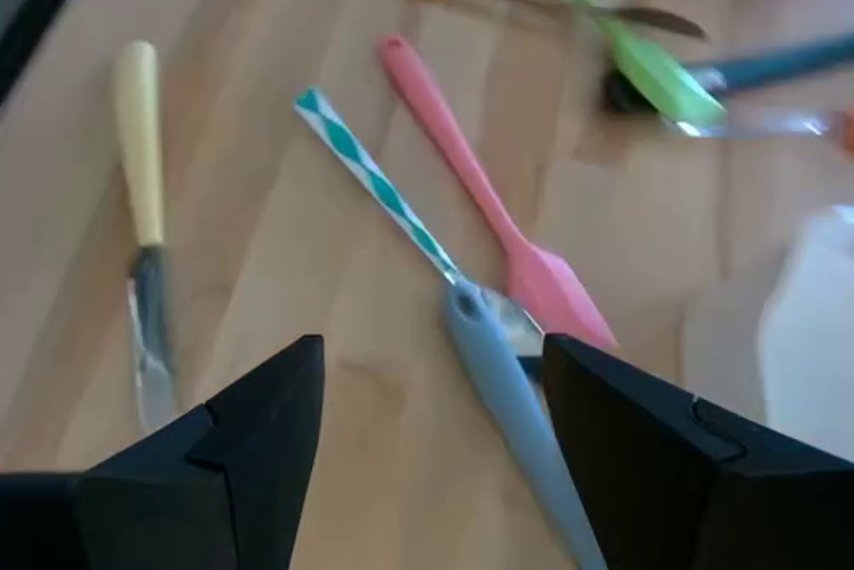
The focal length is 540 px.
**Question:** Considering only the image's vertical axis, to reach the pink spatula at (483, 202), which way does the grey spatula at (516, 413) need to move? Answer in JSON.
**Answer:** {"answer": "up"}

**Question:** As pictured, is the pink spatula at (483, 202) to the right or the left of the gripper fingers? Answer in JSON.
**Answer:** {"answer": "right"}

**Question:** Tell me if the gripper is on the right or left side of the grey spatula at (516, 413) as shown in the photo. Answer in JSON.
**Answer:** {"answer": "left"}

